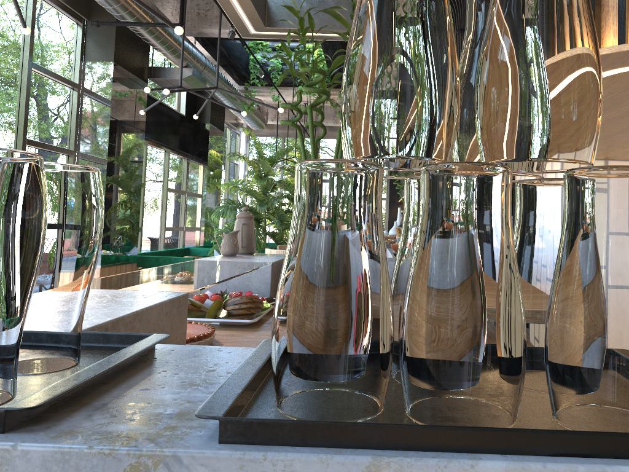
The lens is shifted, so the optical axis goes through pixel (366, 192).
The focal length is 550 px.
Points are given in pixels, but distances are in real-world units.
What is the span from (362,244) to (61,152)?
22.6 feet

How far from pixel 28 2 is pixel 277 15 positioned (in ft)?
14.7

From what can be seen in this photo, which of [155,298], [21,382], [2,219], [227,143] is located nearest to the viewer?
[2,219]

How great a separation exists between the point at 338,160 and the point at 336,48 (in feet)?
26.8

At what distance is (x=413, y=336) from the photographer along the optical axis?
0.43 metres

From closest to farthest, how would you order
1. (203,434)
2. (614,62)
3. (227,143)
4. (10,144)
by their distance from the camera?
(203,434), (614,62), (10,144), (227,143)

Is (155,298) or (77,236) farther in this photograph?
(155,298)

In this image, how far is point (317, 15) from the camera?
8.79 feet

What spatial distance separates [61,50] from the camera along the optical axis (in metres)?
6.35

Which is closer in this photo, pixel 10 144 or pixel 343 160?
pixel 343 160

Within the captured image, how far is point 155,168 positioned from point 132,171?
190 cm

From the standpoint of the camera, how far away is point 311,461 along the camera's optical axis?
37cm

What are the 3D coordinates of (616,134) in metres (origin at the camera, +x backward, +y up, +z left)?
(-3.64, 0.39, -1.67)

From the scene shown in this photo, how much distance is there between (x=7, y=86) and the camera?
5.45 metres

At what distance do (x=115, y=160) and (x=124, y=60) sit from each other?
130 cm

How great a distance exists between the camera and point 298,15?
225 cm

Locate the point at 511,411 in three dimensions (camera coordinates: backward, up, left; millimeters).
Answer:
(-423, -170, -112)

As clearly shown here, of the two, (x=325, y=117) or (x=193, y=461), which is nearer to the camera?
(x=193, y=461)

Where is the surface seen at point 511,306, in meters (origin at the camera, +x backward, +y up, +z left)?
(-0.42, -0.09, -0.11)

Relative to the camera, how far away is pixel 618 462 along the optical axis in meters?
0.37

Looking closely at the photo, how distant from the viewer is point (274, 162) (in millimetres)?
11661

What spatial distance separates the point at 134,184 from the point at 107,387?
24.7 feet

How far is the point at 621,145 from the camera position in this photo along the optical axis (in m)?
4.11
